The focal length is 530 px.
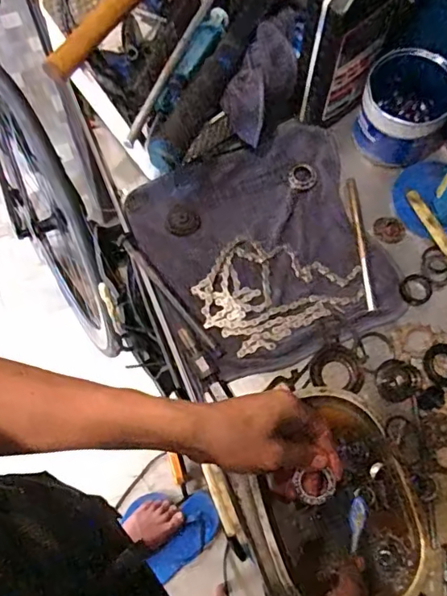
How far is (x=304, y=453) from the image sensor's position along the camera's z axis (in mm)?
445

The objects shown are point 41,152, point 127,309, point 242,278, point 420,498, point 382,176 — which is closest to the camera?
point 420,498

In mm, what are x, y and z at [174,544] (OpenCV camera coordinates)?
(-118, 594, 1237)

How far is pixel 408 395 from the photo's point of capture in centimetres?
56.3

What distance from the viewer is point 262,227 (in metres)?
0.641

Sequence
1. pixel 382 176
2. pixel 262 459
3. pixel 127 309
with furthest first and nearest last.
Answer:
1. pixel 127 309
2. pixel 382 176
3. pixel 262 459

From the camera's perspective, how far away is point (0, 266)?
155.0cm

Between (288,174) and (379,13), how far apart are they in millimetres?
191

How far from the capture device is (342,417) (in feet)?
1.784

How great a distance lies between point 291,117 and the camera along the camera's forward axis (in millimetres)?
687

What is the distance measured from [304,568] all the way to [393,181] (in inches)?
18.15

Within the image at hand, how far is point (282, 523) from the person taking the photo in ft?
1.746

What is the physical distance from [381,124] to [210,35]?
8.61 inches

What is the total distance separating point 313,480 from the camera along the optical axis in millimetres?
467

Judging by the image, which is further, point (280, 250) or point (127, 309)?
point (127, 309)

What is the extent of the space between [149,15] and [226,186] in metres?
0.270

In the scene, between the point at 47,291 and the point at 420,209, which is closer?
the point at 420,209

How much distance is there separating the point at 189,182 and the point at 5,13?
1.498 meters

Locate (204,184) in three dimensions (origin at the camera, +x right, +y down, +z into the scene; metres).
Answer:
(-0.023, -0.138, 0.652)

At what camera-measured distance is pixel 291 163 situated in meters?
0.671

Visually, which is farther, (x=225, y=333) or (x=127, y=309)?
(x=127, y=309)

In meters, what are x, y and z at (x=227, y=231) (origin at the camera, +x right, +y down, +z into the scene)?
(0.005, -0.079, 0.635)

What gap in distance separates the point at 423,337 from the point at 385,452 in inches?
5.59
